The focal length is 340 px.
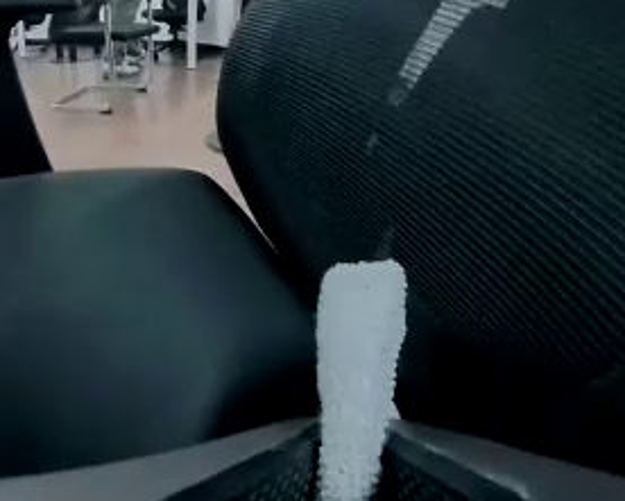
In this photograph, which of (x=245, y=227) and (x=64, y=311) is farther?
(x=245, y=227)

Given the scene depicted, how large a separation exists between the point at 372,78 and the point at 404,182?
0.07 m

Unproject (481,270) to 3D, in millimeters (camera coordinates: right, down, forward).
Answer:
(78, 10, 146)

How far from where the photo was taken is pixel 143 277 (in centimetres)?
24.3

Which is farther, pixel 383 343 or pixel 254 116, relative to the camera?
pixel 254 116

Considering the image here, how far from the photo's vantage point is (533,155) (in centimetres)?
12.4

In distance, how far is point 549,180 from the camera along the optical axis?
11.9 cm

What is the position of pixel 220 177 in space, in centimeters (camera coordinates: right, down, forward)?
(-35.7, -27.8, 130.3)

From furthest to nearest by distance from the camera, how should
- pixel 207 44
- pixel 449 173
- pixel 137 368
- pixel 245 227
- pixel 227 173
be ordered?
1. pixel 207 44
2. pixel 227 173
3. pixel 245 227
4. pixel 137 368
5. pixel 449 173

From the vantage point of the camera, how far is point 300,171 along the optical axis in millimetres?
251

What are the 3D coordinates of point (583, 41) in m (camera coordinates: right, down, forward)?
(0.113, -0.091, 0.106)

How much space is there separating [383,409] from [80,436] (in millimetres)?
159

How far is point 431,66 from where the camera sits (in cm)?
16.2

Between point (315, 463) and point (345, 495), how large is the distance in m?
0.01

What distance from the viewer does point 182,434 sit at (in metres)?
0.16

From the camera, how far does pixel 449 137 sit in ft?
0.51

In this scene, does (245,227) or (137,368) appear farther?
(245,227)

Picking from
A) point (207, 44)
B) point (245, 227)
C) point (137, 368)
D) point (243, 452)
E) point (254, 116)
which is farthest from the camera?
point (207, 44)

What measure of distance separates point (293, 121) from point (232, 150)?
11.2cm

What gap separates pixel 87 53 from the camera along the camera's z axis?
2.71 meters

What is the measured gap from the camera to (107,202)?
0.950ft

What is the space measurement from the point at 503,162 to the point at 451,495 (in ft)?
0.43

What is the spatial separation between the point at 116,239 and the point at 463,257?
25.5cm
